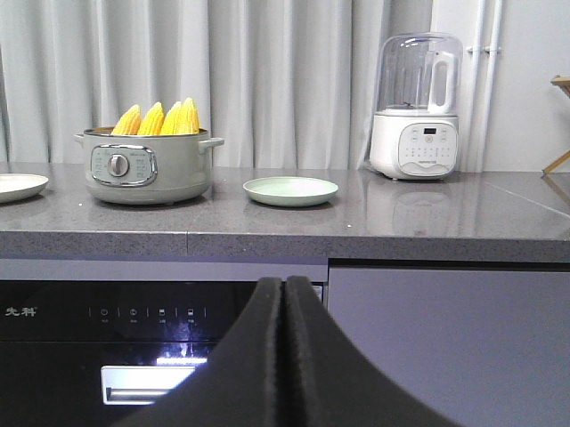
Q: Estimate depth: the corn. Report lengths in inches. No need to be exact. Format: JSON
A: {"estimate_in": 38}
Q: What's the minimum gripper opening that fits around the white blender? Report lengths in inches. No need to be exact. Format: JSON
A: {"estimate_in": 9}
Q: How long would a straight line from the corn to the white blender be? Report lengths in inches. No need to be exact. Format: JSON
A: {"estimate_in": 25}
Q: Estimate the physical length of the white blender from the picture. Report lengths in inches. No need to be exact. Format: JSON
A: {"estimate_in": 14}
